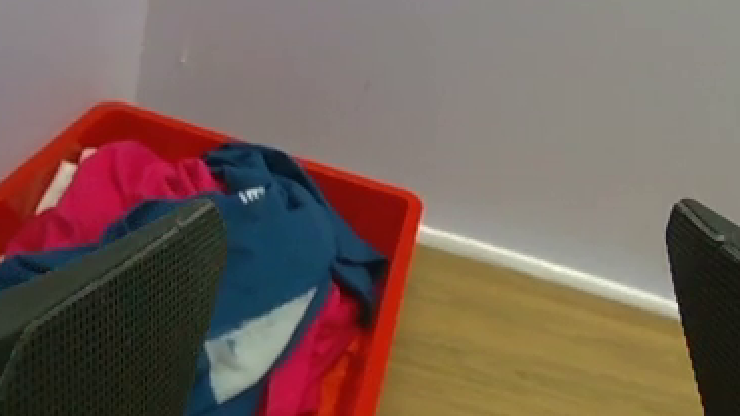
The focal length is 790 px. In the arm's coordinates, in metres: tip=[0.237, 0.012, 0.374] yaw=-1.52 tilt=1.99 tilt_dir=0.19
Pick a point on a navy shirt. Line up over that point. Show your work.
Navy shirt: at (258, 282)
Where the gripper would land: below the image
Gap right in the image ≈ -0.062 m
Gap up in the image ≈ 0.283 m
Image right, in the arm's axes = (cos(yaw), sin(yaw)) = (cos(-1.52), sin(-1.52)) = (0.051, -0.999)
Image up, in the arm's axes = (-sin(yaw), cos(yaw)) = (0.999, 0.051)
Move = gap right × image right + gap up × image up = -0.062 × (0.051, -0.999) + 0.283 × (0.999, 0.051) = (0.280, 0.076) m
Target = tip + move = (0.237, 0.012) + (0.280, 0.076) = (0.517, 0.088) m
Distance to move = √(0.280² + 0.076²) = 0.290 m
Lined up before the move (within 0.02 m)? 0.290 ≥ 0.02, so no
